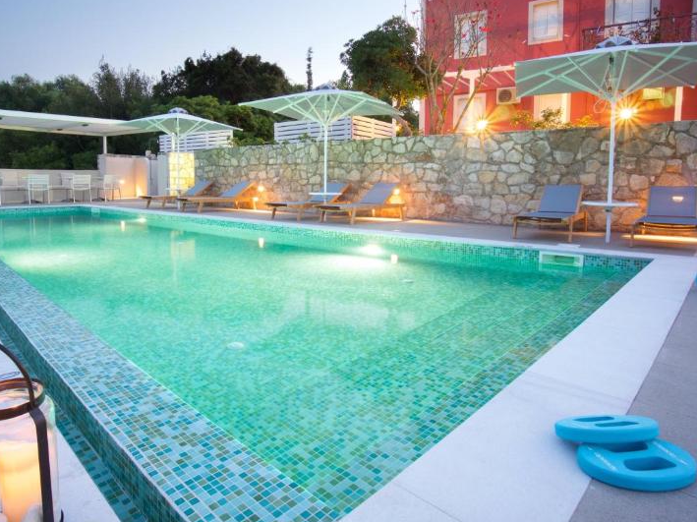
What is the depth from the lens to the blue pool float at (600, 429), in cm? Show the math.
Edge pixels: (553, 429), (659, 429)
Physical size across the view ≈ 36.5 cm
Size in pixels = 659 - 553 = 106 px
Focal length ≈ 480 px
Depth = focal length * physical size / size in pixels = 480 * 36.5 / 106 = 165.3 cm
